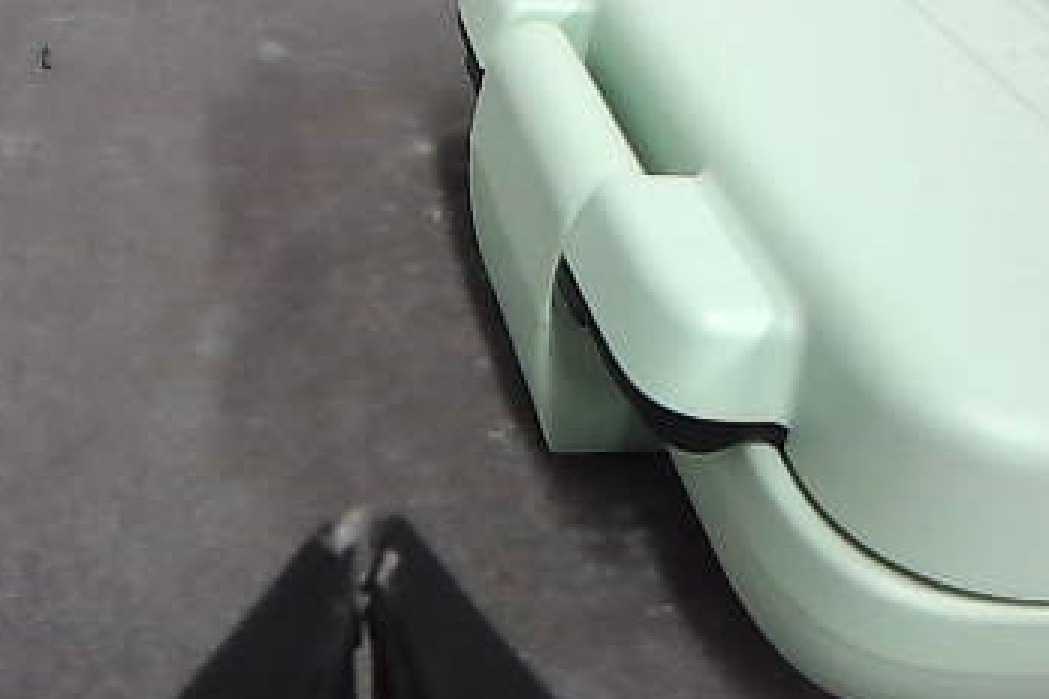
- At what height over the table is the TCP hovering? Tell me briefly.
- The drop is 4.6in.
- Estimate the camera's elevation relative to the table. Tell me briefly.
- It's 8.2in up.
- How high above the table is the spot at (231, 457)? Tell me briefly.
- It's 0.0in up.
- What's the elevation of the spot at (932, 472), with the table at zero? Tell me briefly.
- It's 2.9in up.
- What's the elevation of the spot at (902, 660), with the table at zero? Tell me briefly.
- It's 1.4in up.
